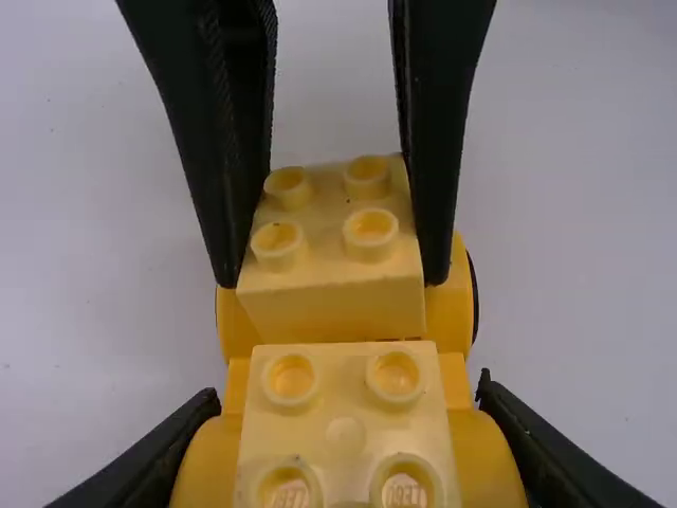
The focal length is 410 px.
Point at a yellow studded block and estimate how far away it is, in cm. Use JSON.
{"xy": [346, 423], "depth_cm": 6.2}
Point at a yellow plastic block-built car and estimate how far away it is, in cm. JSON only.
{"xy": [349, 306], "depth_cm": 7.2}
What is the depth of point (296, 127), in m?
0.173
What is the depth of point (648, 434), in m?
0.098
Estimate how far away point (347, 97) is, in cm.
18.6
